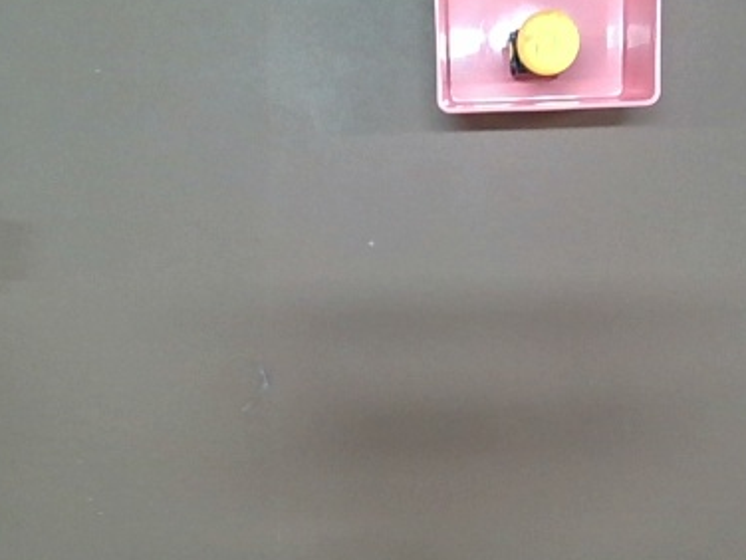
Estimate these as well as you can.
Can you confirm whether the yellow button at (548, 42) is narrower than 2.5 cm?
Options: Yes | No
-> No
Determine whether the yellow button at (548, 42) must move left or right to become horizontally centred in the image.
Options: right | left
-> left
